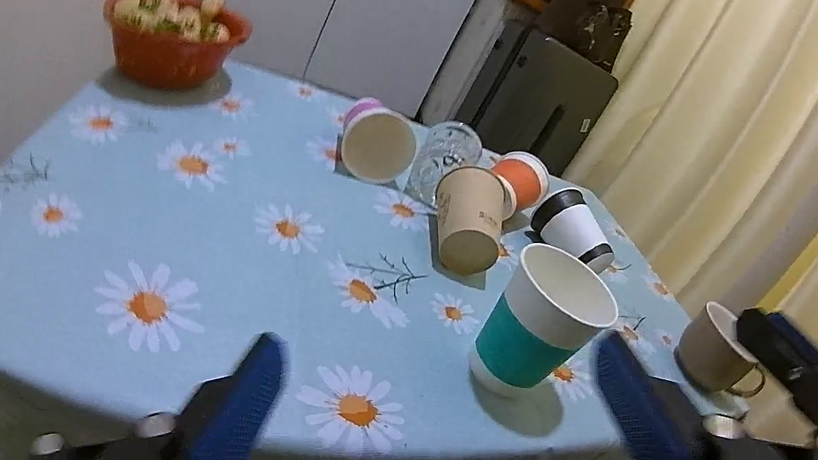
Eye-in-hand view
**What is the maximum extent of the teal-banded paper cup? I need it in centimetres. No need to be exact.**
11cm.

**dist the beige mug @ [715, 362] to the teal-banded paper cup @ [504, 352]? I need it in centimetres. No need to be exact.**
29cm.

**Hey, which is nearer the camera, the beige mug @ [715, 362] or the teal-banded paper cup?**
The teal-banded paper cup.

